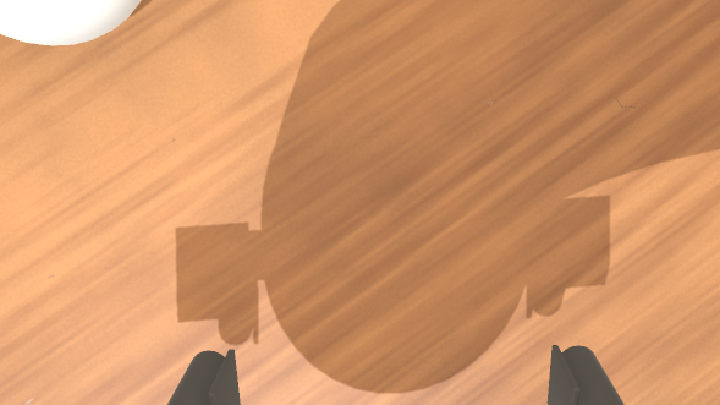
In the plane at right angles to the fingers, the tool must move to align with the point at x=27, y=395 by 4.1 inches to the left and 0.6 inches down.
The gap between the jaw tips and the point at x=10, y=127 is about 5.0 inches.
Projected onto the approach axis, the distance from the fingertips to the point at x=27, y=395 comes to 0.5 inches.
